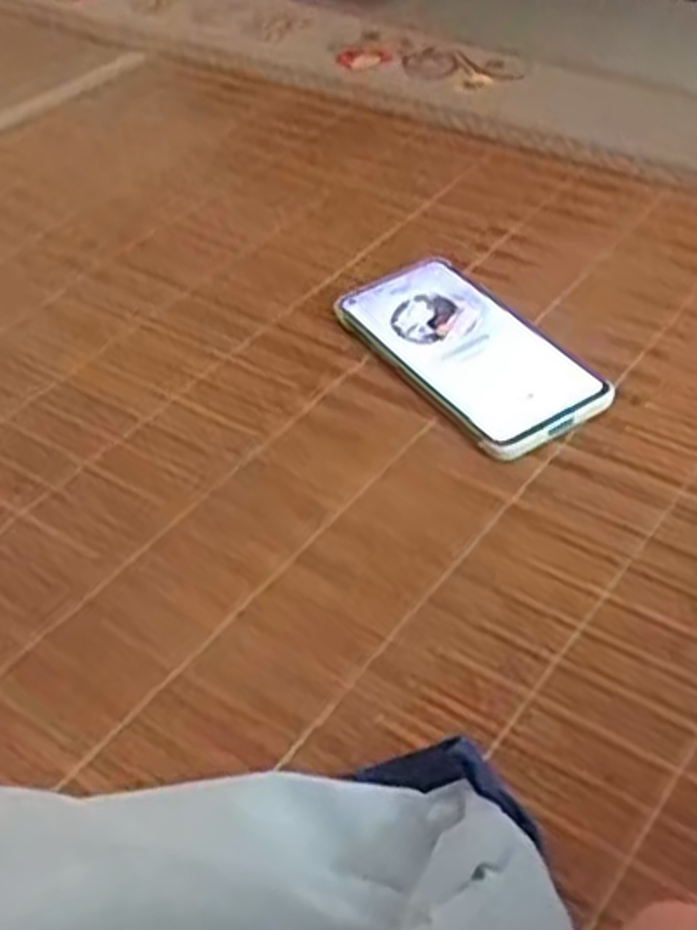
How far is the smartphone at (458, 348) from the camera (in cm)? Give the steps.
Edges: (364, 285), (565, 434)
Physical span across the view: about 13.1 cm
Apparent span = sqrt((565 - 364)^2 + (434 - 285)^2) = 250 px
Focal length: about 1090 px
Depth = focal length * physical span / apparent span = 1090 * 13.1 / 250 = 57.1 cm
